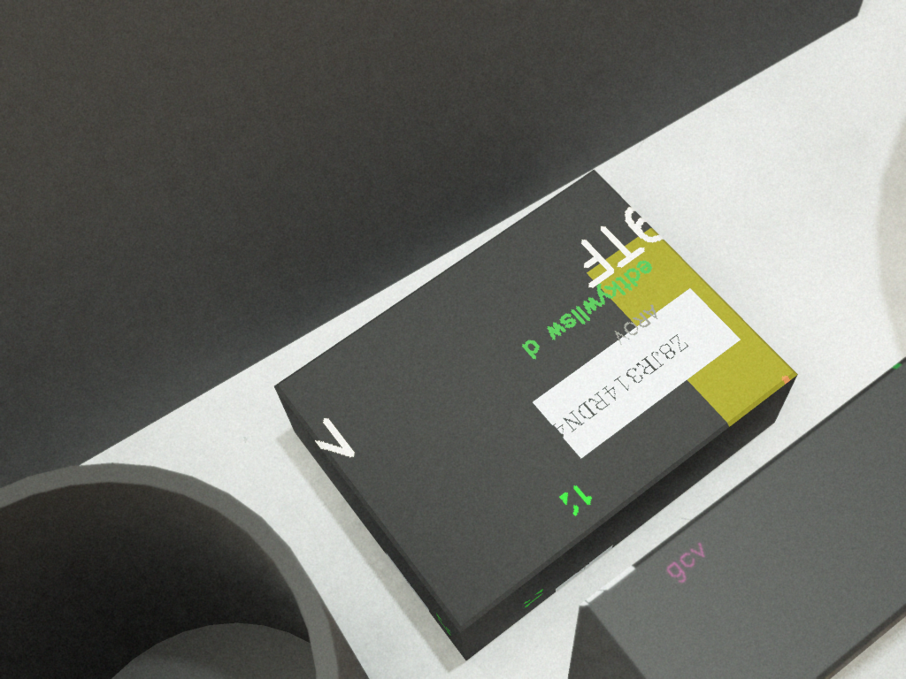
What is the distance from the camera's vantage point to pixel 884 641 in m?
0.252

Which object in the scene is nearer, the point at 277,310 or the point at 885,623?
the point at 885,623

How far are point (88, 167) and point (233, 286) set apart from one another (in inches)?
2.27

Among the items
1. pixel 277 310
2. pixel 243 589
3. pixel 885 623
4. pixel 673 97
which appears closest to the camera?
pixel 885 623

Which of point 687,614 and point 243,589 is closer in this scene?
point 687,614

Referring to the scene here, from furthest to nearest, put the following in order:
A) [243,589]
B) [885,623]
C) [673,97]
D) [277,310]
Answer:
[673,97], [277,310], [243,589], [885,623]

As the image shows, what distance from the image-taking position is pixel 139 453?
11.00 inches

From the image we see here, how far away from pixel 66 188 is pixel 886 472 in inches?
5.49

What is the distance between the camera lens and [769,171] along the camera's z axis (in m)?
0.305

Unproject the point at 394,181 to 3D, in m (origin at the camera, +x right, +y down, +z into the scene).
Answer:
(-0.013, -0.034, 0.260)

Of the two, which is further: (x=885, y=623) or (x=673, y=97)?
(x=673, y=97)

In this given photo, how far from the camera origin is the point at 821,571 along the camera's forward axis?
172 mm

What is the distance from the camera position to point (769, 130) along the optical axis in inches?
12.20

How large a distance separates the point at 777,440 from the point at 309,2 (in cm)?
14.3

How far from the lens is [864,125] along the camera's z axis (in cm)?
30.9

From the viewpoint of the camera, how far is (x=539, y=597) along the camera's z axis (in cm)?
25.2

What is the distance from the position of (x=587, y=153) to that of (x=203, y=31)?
12.8cm

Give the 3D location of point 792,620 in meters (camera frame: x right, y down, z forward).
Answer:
(0.047, 0.039, 0.169)

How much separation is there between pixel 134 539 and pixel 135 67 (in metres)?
0.077

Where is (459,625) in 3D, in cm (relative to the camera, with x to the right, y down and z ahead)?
(0.1, 5.4, 23.0)

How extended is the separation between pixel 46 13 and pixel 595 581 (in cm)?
15.8

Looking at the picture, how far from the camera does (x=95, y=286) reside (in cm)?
23.0

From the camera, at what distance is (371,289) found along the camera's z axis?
0.292m
